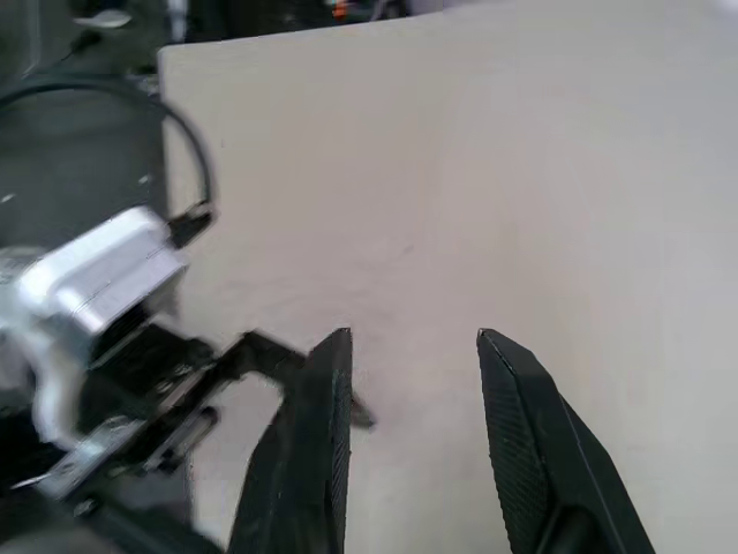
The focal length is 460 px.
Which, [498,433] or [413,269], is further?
[413,269]

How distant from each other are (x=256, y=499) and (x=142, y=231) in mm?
112

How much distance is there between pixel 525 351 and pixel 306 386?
0.138ft

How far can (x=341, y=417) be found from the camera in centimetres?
8.1

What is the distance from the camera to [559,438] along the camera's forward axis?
0.069 metres

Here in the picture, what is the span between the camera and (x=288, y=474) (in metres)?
0.063

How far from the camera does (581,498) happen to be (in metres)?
0.061

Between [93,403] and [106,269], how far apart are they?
0.057m

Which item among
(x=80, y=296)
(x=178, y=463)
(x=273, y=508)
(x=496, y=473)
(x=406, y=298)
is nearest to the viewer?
(x=273, y=508)

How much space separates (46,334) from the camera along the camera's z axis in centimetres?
14.0

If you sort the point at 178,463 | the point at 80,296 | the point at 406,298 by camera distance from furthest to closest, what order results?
the point at 406,298 > the point at 178,463 > the point at 80,296

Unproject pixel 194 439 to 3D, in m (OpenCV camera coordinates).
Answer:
(-0.075, 0.071, 0.195)

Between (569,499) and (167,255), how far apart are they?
0.446 ft

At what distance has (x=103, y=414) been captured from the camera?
0.161 meters

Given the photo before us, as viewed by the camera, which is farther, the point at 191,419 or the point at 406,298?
the point at 406,298

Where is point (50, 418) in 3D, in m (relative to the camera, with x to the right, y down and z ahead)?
(-0.110, 0.050, 0.155)

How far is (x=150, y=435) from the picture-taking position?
0.561 ft

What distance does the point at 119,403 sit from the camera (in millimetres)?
159

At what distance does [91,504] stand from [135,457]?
2.0cm

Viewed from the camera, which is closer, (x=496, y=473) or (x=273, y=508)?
(x=273, y=508)

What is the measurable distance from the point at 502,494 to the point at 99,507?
0.140 metres

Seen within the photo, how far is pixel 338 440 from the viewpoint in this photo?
74 mm

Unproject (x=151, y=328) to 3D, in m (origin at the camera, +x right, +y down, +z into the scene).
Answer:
(-0.082, 0.020, 0.171)
